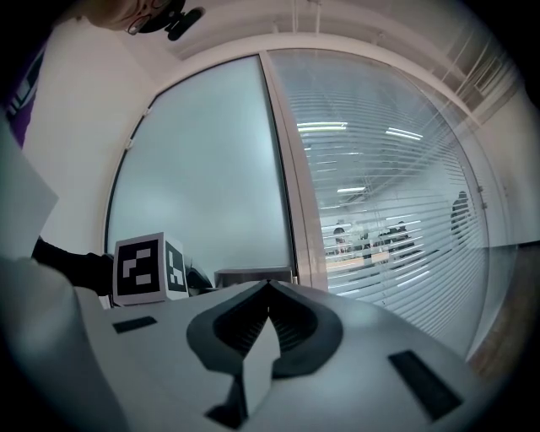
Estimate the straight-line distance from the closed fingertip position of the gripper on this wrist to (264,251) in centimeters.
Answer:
15.6

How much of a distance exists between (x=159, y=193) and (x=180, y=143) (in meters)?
0.188

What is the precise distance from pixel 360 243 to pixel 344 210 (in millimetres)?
84

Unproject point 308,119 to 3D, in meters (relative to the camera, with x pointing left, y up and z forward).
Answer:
(-0.113, 0.292, 0.306)

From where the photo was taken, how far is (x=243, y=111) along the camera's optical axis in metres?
0.342

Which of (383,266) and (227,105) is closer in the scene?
(383,266)

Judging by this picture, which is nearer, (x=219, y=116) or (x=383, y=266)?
(x=383, y=266)

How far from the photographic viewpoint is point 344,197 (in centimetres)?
27.1

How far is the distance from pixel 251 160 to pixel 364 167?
11.64 inches

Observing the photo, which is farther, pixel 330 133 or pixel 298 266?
pixel 330 133

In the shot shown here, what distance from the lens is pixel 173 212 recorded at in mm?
307

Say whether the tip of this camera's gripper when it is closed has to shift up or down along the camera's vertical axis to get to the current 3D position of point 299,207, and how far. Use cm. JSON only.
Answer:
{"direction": "up", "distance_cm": 7.6}

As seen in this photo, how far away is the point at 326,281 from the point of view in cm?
21.4

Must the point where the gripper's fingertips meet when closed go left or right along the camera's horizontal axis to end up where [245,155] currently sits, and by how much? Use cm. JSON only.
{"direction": "left", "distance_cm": 5.6}

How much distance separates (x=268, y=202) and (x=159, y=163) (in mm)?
442

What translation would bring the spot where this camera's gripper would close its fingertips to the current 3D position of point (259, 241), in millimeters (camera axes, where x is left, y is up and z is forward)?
(15, 7, 160)

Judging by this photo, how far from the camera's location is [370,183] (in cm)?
26.6

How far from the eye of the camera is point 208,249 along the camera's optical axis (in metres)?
0.276

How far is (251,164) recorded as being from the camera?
299 millimetres

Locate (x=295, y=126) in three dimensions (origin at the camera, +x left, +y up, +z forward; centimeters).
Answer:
(-6.7, 24.0, 28.0)

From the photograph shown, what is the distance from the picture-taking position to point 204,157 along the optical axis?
1.063 ft

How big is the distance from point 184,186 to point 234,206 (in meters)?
0.177

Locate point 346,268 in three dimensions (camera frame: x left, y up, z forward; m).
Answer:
(-0.169, -0.107, 0.246)

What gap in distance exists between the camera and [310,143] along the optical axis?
29.3 cm

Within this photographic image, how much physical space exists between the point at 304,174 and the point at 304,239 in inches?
5.26
